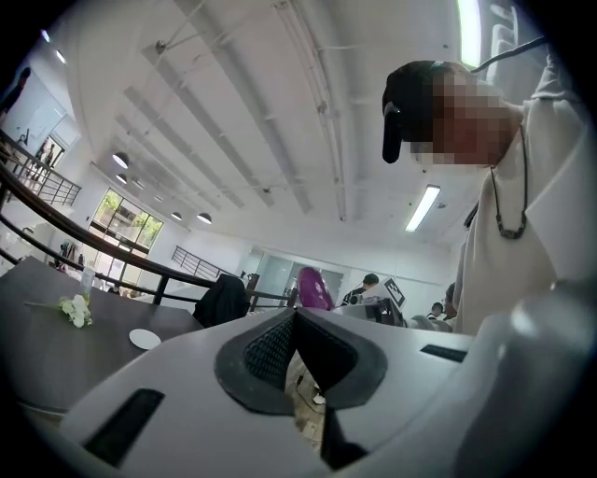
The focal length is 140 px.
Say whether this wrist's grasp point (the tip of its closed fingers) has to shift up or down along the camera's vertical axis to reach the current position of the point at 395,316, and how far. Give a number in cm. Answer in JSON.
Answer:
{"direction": "down", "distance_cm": 8.1}

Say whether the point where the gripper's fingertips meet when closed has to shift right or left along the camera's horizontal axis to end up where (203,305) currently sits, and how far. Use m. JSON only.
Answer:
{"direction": "left", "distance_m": 0.722}

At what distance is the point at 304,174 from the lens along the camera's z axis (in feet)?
9.771

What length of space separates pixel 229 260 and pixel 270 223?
1968mm

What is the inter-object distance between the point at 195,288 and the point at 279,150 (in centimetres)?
310.1

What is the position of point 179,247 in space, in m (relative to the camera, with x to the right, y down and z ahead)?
(-5.502, 0.435, 5.562)

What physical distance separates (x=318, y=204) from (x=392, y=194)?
1877 millimetres

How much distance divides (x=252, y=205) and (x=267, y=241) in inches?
62.90

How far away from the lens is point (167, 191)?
449.4 centimetres

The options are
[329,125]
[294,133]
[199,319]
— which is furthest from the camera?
[294,133]

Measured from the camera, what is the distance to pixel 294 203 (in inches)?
162.47

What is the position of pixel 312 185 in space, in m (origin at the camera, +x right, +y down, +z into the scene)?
(0.394, -1.260, 3.197)

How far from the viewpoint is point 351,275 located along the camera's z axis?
10.666ft

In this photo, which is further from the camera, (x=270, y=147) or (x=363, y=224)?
(x=363, y=224)

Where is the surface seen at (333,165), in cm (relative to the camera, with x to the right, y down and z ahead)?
(64.1, -125.7, 223.1)

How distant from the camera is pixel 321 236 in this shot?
3.884 meters

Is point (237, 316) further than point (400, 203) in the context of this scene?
No

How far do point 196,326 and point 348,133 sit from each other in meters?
2.726

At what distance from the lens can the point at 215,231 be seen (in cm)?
556.7

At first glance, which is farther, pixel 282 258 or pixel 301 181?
pixel 282 258

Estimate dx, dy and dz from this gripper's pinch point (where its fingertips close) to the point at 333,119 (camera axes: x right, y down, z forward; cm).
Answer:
(48.3, -161.9, 139.7)

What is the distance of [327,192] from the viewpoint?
3226mm

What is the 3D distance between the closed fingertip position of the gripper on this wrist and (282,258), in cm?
550.1

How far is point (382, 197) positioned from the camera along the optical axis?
256.6 centimetres

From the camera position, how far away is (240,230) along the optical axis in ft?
16.570

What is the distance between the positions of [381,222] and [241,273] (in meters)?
4.518

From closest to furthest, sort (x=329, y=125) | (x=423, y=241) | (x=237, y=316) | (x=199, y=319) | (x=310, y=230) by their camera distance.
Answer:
(x=199, y=319) < (x=237, y=316) < (x=329, y=125) < (x=423, y=241) < (x=310, y=230)
